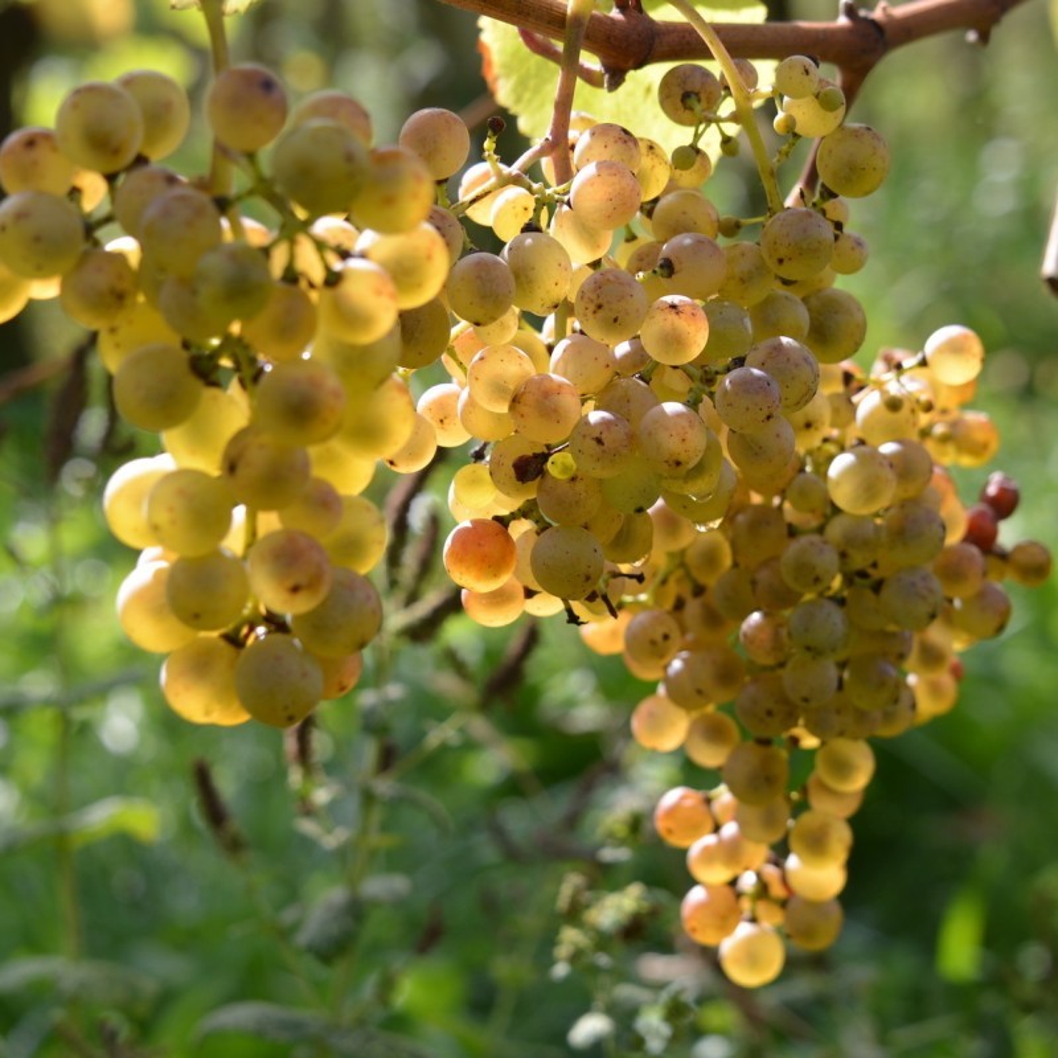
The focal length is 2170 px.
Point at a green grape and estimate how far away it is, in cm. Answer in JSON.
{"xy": [278, 680], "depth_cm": 33.0}
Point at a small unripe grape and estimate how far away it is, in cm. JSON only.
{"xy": [99, 127], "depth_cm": 32.6}
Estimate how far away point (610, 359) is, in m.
0.371
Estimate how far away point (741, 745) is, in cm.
43.6
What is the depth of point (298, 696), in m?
0.331
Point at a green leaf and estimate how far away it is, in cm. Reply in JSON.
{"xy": [962, 936], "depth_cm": 84.6}
